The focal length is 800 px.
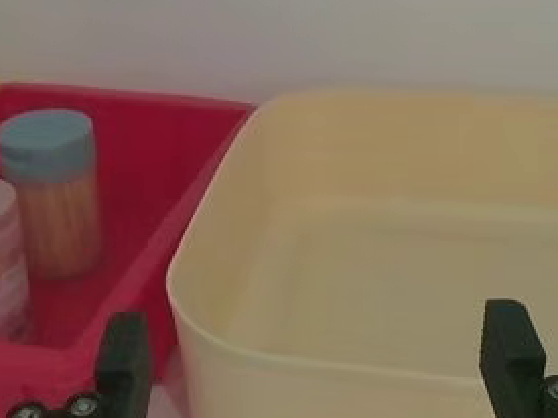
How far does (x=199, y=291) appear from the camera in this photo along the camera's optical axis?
354mm

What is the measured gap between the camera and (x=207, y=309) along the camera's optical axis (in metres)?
0.372

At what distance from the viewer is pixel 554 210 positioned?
0.492 m

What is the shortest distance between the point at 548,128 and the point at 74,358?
12.43 inches

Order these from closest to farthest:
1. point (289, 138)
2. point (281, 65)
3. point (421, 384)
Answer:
point (421, 384) < point (289, 138) < point (281, 65)

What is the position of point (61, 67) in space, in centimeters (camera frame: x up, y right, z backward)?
(9.9, -15.2, -55.7)

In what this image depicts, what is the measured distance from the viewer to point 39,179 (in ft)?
1.334

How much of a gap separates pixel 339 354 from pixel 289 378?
0.393 ft

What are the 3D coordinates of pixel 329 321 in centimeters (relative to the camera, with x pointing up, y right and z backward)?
(-5.7, 2.6, -41.3)

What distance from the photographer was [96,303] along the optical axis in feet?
1.390

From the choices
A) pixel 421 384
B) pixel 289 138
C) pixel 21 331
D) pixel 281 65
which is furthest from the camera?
pixel 281 65

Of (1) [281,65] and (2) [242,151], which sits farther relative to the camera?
(1) [281,65]

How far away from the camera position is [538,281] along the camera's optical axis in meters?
0.441

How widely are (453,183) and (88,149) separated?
22.2cm

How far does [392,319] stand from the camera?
41.4 cm

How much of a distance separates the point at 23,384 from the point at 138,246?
19.2cm

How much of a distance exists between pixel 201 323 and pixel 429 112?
0.206m

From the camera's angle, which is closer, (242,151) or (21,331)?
(21,331)

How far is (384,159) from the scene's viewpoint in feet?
1.617

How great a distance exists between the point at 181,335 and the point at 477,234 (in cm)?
24.2

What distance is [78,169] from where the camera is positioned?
0.413m

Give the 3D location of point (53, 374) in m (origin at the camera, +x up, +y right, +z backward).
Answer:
(-0.057, -0.077, -0.279)

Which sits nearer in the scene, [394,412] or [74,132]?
[394,412]
